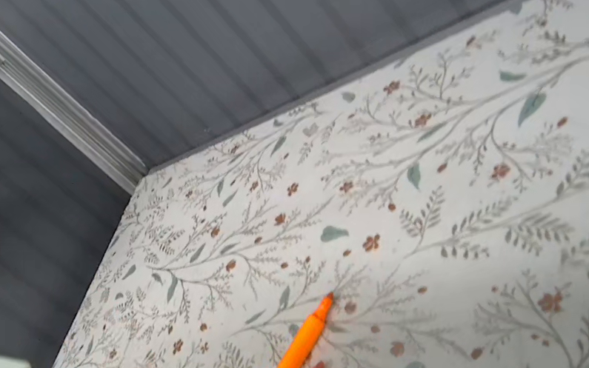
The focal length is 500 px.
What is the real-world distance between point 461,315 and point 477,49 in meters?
0.268

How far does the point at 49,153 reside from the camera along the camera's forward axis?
81.8 centimetres

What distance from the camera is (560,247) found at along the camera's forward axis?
1.273ft

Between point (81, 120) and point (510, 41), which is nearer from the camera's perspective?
point (510, 41)

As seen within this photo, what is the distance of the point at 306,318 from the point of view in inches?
18.46

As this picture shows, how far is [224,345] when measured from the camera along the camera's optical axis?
50.4cm

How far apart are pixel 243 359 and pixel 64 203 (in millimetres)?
506

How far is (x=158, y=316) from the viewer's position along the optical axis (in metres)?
0.604

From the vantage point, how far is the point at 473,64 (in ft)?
1.802

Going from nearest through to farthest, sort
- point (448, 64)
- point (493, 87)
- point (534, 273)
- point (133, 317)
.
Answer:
point (534, 273) < point (493, 87) < point (448, 64) < point (133, 317)

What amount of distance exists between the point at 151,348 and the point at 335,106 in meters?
0.352

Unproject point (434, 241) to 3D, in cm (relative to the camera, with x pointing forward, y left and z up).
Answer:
(44.5, -10.0, -4.2)

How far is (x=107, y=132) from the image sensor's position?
0.898 m

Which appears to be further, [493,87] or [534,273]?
[493,87]

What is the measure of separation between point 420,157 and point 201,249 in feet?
0.901

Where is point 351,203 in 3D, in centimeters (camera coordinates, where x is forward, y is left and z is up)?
(52.8, -4.7, -1.8)

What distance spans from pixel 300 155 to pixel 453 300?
272 millimetres

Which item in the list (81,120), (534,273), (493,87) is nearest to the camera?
(534,273)

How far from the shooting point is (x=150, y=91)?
803 millimetres

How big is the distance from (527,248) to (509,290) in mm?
31

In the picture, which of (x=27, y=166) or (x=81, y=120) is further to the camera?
(x=81, y=120)

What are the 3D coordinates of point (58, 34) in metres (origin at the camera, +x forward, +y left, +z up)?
(0.743, 0.381, 0.232)

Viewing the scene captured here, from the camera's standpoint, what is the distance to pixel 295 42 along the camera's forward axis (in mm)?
691
